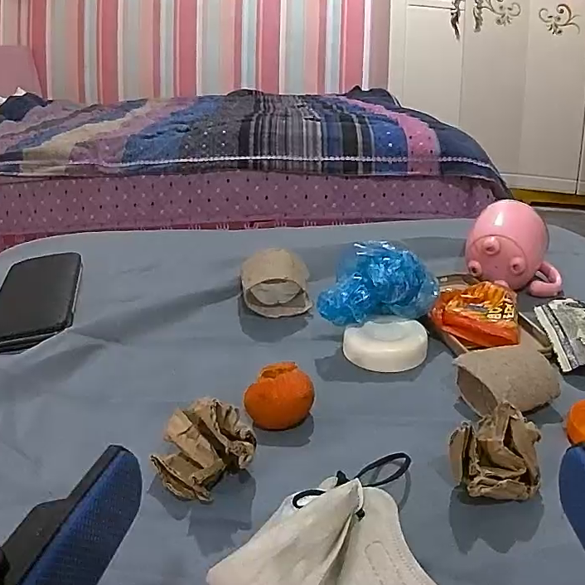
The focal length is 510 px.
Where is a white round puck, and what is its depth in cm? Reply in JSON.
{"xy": [385, 347], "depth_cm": 34.1}
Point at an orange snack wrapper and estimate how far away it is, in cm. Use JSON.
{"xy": [476, 314], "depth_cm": 37.2}
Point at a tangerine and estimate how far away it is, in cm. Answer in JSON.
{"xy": [279, 397], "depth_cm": 27.9}
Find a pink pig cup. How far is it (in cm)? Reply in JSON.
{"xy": [510, 248], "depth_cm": 43.5}
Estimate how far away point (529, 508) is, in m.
0.230
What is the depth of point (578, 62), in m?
2.475
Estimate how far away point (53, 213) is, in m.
1.208
